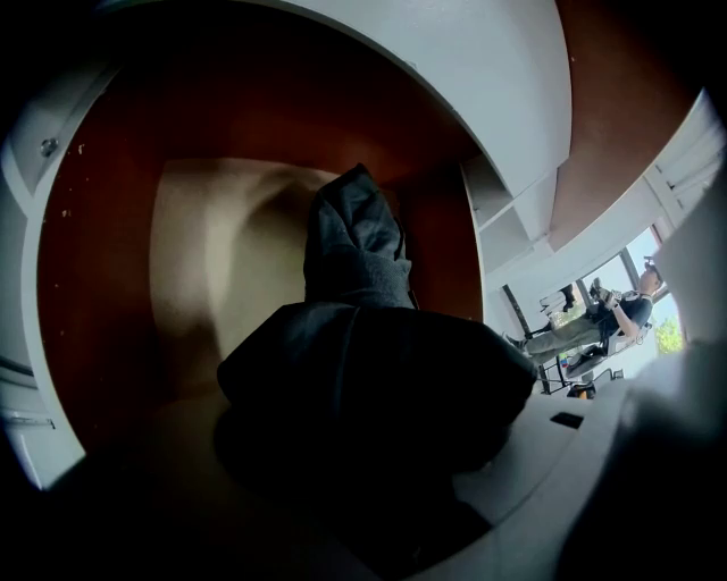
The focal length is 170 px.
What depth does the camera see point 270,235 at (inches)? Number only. 5.4
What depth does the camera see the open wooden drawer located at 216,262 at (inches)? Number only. 4.4
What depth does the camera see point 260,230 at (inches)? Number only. 5.2
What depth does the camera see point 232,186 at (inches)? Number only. 4.6
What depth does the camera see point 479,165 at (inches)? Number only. 5.7
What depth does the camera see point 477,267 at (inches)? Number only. 6.4
